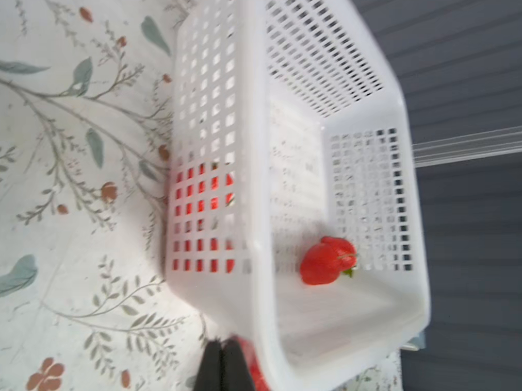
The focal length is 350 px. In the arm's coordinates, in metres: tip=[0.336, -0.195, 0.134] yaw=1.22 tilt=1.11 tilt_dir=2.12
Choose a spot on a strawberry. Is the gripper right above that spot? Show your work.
Strawberry: pixel (319, 268)
Going straight down, the gripper lands at: (26, 325)
Gap right in the image ≈ 0.272 m
Gap up in the image ≈ 0.029 m
Image right, in the arm's axes = (cos(yaw), sin(yaw)) = (cos(1.22), sin(1.22)) = (0.344, 0.939)
Image up, in the arm's axes = (-sin(yaw), cos(yaw)) = (-0.939, 0.344)
Move = gap right × image right + gap up × image up = 0.272 × (0.344, 0.939) + 0.029 × (-0.939, 0.344) = (0.066, 0.265) m
Target = tip + move = (0.336, -0.195) + (0.066, 0.265) = (0.402, 0.070) m
Length of the move = √(0.066² + 0.265²) = 0.273 m
Lined up (within 0.02 m)? 0.273 ≥ 0.02, so no
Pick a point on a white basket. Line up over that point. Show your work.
White basket: pixel (301, 173)
Going straight down, the gripper lands at: (26, 325)
Gap right in the image ≈ 0.290 m
Gap up in the image ≈ 0.133 m
Image right, in the arm's axes = (cos(yaw), sin(yaw)) = (cos(1.22), sin(1.22)) = (0.344, 0.939)
Image up, in the arm's axes = (-sin(yaw), cos(yaw)) = (-0.939, 0.344)
Move = gap right × image right + gap up × image up = 0.290 × (0.344, 0.939) + 0.133 × (-0.939, 0.344) = (-0.025, 0.318) m
Target = tip + move = (0.336, -0.195) + (-0.025, 0.318) = (0.311, 0.123) m
Length of the move = √((-0.025)² + 0.318²) = 0.319 m
Lined up before the move (within 0.02 m)? 0.319 ≥ 0.02, so no
